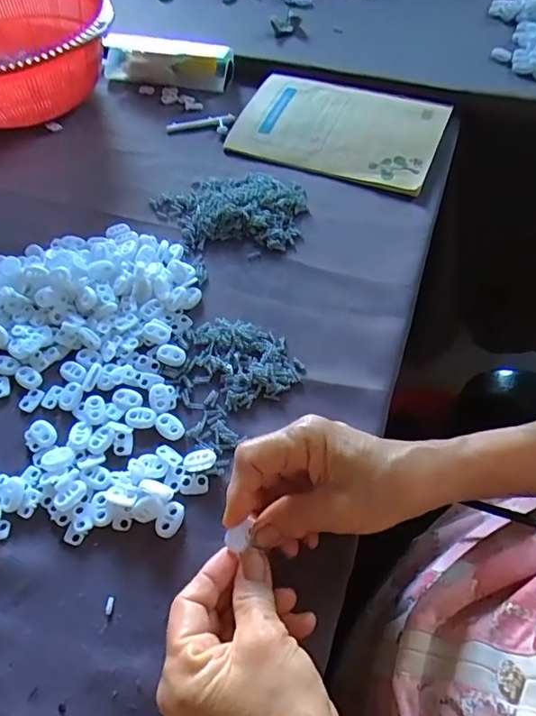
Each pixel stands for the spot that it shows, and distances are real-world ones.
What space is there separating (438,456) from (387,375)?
0.106 m

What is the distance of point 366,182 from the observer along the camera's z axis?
1.659 feet

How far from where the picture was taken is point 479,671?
23.7cm

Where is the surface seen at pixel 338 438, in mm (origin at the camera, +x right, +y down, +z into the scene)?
(37, 43, 270)

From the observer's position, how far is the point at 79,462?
0.337m

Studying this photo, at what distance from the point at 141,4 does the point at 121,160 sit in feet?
1.156

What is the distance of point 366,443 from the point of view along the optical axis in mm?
275

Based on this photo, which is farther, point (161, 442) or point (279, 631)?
point (161, 442)

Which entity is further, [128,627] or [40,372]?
[40,372]

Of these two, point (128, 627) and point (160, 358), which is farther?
point (160, 358)

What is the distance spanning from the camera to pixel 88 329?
15.50 inches

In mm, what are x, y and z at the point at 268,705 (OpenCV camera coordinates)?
(0, 146, 209)

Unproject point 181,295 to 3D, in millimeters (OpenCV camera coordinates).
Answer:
(-71, -51, 414)

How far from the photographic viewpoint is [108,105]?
23.60 inches

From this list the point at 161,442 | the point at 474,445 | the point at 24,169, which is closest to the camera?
the point at 474,445

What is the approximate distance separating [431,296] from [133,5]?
0.597m

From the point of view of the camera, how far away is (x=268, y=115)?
1.814 ft

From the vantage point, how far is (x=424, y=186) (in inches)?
19.73

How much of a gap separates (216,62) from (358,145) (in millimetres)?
218

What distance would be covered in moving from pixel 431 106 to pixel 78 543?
0.544 meters

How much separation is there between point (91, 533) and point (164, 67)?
554mm

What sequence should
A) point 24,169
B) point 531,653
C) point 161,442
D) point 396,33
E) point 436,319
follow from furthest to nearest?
point 436,319 > point 396,33 > point 24,169 > point 161,442 > point 531,653

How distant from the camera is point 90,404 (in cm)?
36.0
